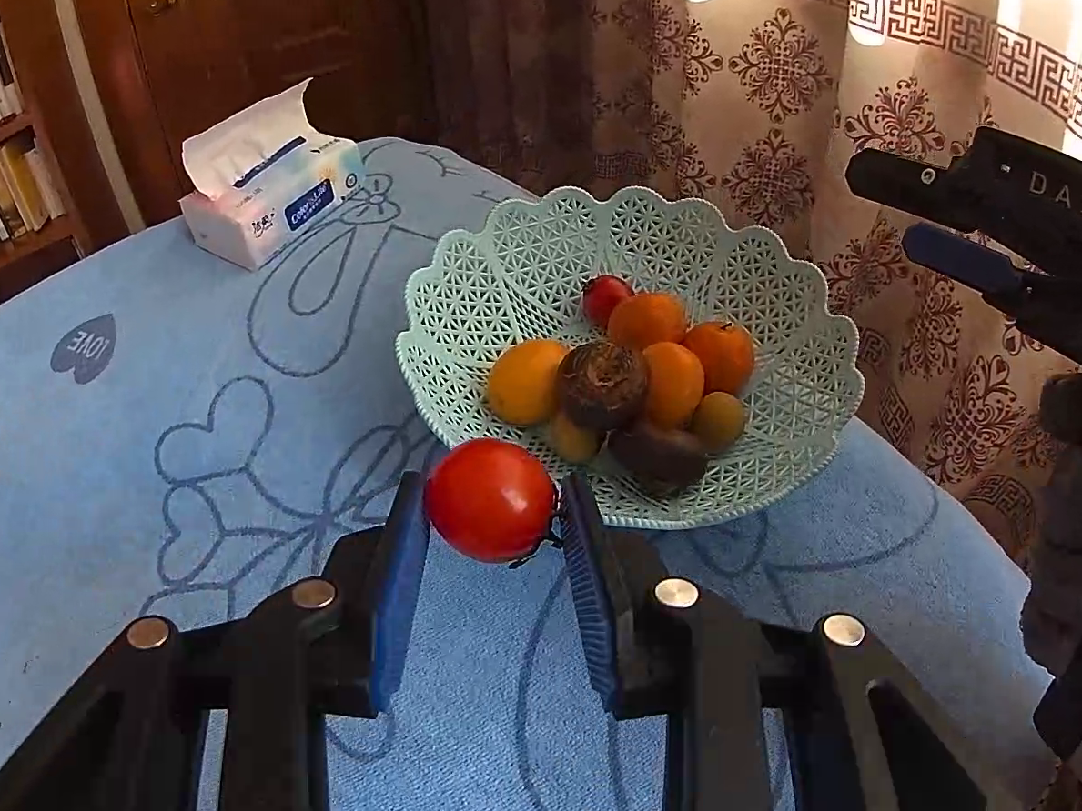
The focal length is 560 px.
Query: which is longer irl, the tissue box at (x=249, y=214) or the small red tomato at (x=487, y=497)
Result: tissue box
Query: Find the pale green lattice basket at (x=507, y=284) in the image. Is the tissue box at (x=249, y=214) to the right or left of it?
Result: left
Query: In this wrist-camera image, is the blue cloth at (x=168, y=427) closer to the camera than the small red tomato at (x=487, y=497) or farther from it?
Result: farther
